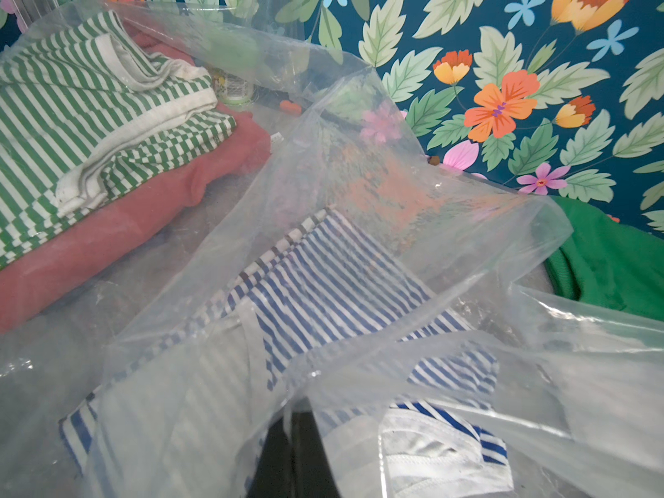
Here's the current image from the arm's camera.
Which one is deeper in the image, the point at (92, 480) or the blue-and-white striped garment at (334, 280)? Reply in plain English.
Of the blue-and-white striped garment at (334, 280) and the point at (92, 480), the one with the larger depth is the blue-and-white striped garment at (334, 280).
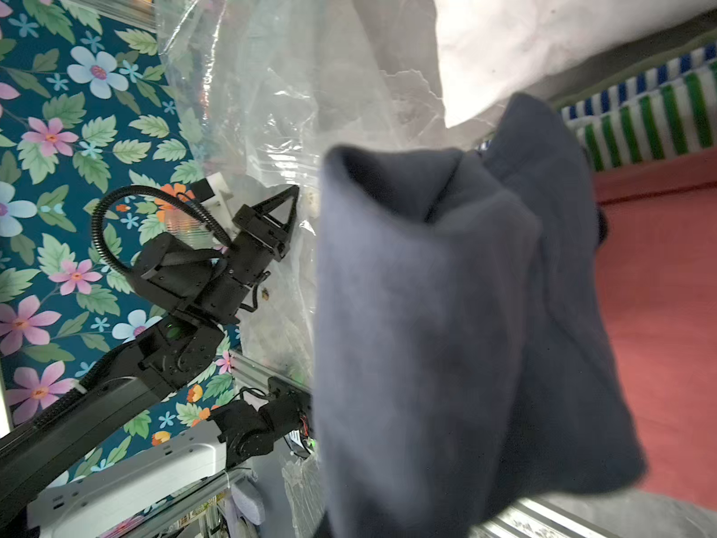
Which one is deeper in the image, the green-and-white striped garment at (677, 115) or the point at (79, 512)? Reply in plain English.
Of the point at (79, 512) and the green-and-white striped garment at (677, 115), the one with the larger depth is the point at (79, 512).
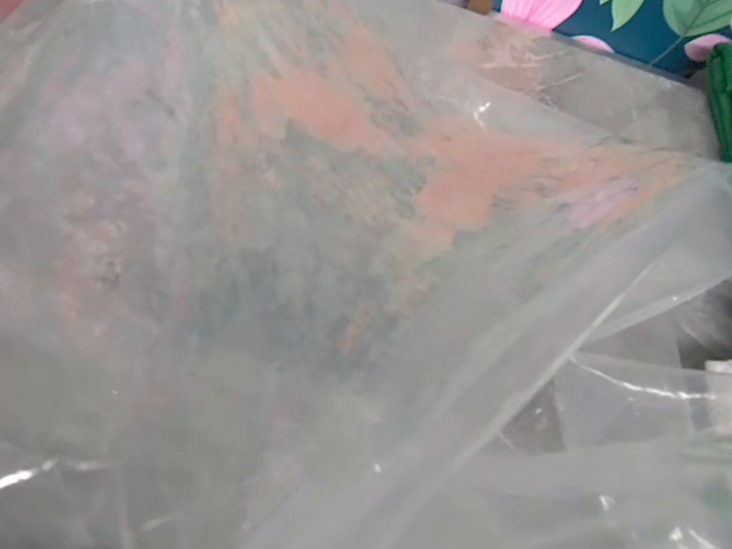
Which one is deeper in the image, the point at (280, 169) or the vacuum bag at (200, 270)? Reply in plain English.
Of the vacuum bag at (200, 270) and the point at (280, 169), the one with the larger depth is the point at (280, 169).
